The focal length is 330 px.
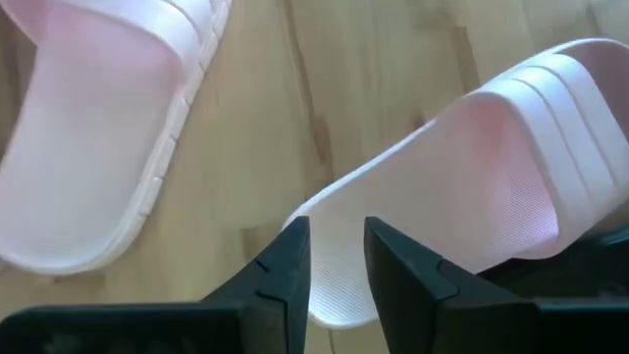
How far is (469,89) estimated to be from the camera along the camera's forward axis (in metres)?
0.226

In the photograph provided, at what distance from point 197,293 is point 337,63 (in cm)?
17.5

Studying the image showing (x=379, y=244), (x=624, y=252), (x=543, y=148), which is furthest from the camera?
(x=624, y=252)

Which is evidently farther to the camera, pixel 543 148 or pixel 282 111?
pixel 282 111

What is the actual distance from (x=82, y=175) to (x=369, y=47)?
0.671ft

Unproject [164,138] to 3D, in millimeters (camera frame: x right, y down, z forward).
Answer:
(-94, -24, 208)

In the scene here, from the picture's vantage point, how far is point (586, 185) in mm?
171

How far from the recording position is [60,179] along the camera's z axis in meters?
0.205

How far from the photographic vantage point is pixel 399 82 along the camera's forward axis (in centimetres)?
22.5

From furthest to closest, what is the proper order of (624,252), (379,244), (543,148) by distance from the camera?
(624,252) > (543,148) > (379,244)

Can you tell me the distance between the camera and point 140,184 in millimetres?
202

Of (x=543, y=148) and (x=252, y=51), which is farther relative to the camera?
(x=252, y=51)

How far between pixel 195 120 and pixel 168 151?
0.026 meters

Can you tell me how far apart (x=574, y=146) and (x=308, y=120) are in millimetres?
150

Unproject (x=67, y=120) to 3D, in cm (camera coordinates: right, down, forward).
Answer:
(-15.7, -3.6, 20.9)

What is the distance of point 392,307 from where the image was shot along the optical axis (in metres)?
0.081

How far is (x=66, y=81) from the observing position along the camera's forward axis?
0.213 metres

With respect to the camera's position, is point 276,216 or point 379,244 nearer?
point 379,244

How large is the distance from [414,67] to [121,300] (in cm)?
24.3

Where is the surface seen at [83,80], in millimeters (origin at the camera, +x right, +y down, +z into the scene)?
(-150, -63, 213)

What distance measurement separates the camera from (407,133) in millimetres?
221

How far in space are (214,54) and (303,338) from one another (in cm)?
19.9

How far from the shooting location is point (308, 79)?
22.4 centimetres
